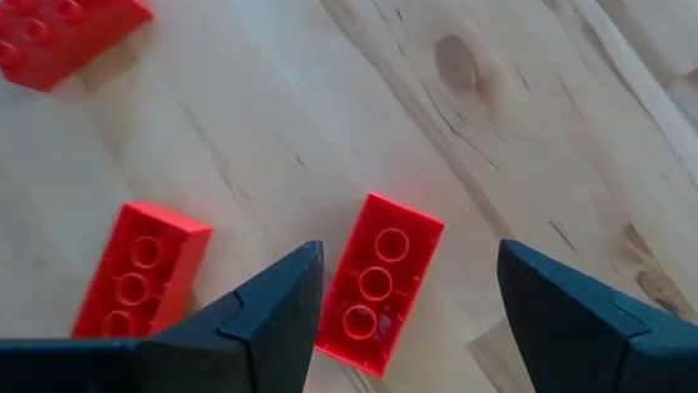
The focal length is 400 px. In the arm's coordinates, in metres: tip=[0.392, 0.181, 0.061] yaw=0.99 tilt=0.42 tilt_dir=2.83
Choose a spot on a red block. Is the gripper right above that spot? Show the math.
Red block: at (396, 234)
Spot straight below the gripper: (420, 241)
Error right in the picture: about -0.010 m
Error up in the picture: about 0.002 m
Picture right, in the arm's axes = (cos(yaw), sin(yaw)) = (cos(0.99), sin(0.99)) = (0.549, 0.836)
Picture up, in the arm's axes = (-sin(yaw), cos(yaw)) = (-0.836, 0.549)
Move = error right * picture right + error up * picture up = -0.010 * (0.549, 0.836) + 0.002 * (-0.836, 0.549) = (-0.007, -0.007) m
New position = tip + move = (0.392, 0.181) + (-0.007, -0.007) = (0.385, 0.174) m
Length of the move = sqrt((-0.007)^2 + (-0.007)^2) = 0.010 m
Lined up (within 0.02 m)? 0.010 < 0.02, so yes
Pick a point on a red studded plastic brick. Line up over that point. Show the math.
Red studded plastic brick: at (137, 297)
Spot straight below the gripper: (420, 241)
Error right in the picture: about -0.114 m
Error up in the picture: about -0.025 m
Picture right, in the arm's axes = (cos(yaw), sin(yaw)) = (cos(0.99), sin(0.99)) = (0.549, 0.836)
Picture up, in the arm's axes = (-sin(yaw), cos(yaw)) = (-0.836, 0.549)
Move = error right * picture right + error up * picture up = -0.114 * (0.549, 0.836) + (-0.025) * (-0.836, 0.549) = (-0.042, -0.109) m
New position = tip + move = (0.392, 0.181) + (-0.042, -0.109) = (0.350, 0.072) m
Length of the move = sqrt((-0.042)^2 + (-0.109)^2) = 0.117 m
Lined up before the move (within 0.02 m)? 0.117 >= 0.02, so no
